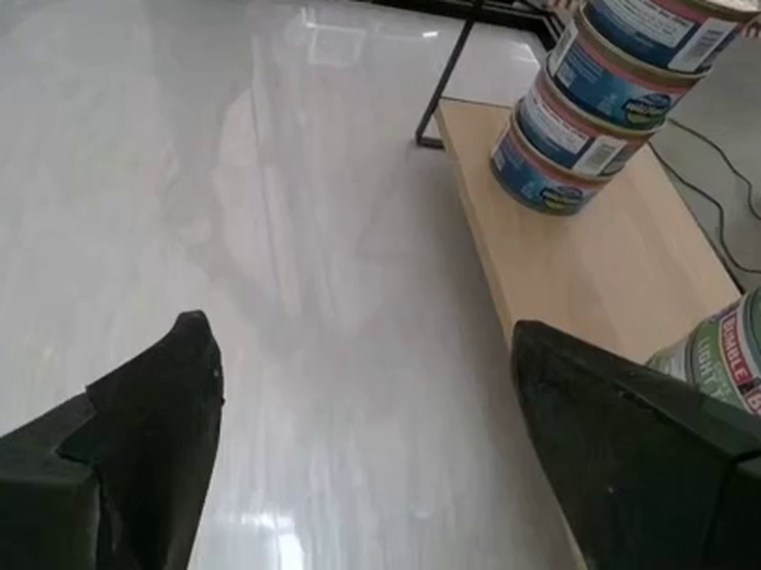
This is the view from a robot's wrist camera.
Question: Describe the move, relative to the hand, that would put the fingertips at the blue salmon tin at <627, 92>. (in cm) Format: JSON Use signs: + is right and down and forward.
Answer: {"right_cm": 16.5, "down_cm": -1.3, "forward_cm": 26.2}

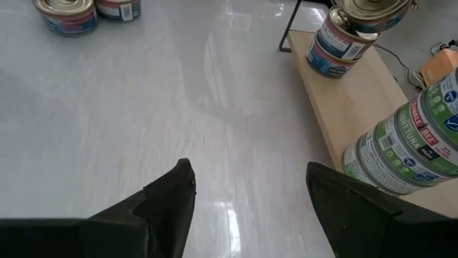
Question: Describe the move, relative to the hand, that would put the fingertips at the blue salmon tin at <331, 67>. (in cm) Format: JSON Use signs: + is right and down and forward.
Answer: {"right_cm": 15.0, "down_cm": -1.9, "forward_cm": 30.0}

